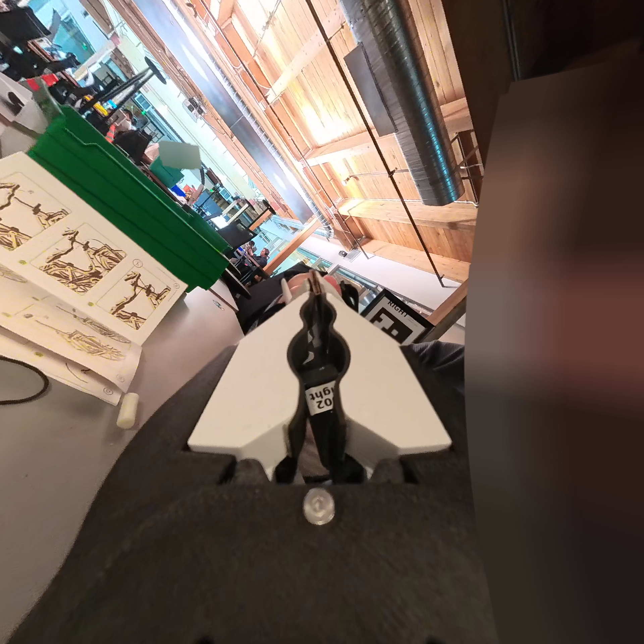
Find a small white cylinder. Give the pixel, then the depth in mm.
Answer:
(127, 414), 177 mm

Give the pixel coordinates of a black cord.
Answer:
[26, 399]

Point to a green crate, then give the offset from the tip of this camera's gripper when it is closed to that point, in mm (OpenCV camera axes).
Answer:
(139, 209), offset (-256, -143, 227)

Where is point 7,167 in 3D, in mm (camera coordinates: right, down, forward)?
(-250, -123, 215)

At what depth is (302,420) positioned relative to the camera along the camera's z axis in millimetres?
73

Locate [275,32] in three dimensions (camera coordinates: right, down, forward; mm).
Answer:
(-686, -4302, 4018)

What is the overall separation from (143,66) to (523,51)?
6.15 meters

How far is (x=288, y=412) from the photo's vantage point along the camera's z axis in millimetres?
72

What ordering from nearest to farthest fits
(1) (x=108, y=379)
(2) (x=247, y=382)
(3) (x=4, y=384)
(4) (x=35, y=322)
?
(2) (x=247, y=382), (3) (x=4, y=384), (4) (x=35, y=322), (1) (x=108, y=379)

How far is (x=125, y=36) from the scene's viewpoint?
4.67 m

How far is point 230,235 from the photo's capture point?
2361mm

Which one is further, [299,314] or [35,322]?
[35,322]

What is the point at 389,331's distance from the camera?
101.4 centimetres

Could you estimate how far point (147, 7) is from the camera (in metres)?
4.22

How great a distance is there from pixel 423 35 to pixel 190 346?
370.1 cm

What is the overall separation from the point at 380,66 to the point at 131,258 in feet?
8.99

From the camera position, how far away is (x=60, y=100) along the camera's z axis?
3586mm

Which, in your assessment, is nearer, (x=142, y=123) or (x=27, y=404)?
(x=27, y=404)

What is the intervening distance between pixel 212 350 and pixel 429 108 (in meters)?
2.76

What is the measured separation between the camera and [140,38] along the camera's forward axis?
469.6 centimetres
